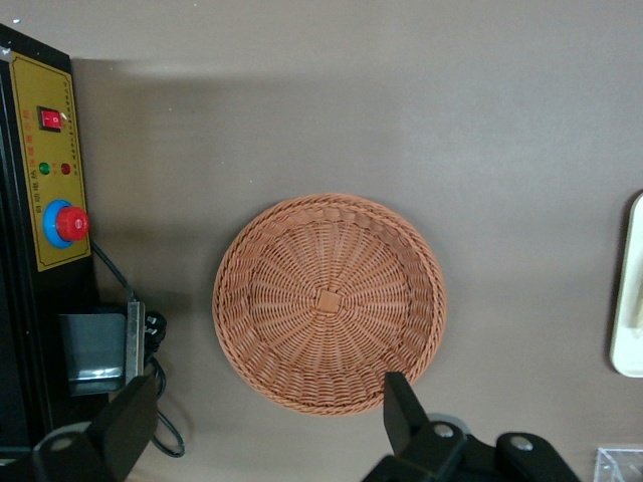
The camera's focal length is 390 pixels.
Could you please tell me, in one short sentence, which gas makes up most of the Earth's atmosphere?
Nitrogen makes up most of the Earth's atmosphere.
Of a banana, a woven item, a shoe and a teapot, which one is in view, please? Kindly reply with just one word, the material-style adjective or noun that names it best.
Woven
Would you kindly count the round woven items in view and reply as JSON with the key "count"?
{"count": 1}
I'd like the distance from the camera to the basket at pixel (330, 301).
Looks like 523 mm.
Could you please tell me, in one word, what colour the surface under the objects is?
Grey
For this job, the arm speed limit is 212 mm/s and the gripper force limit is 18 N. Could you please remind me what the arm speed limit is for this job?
The arm speed limit is 212 mm/s.
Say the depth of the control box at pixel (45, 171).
436 mm or so.
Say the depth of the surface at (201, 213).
I'd say 524 mm.
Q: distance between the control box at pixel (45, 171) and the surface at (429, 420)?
My estimate is 491 mm.
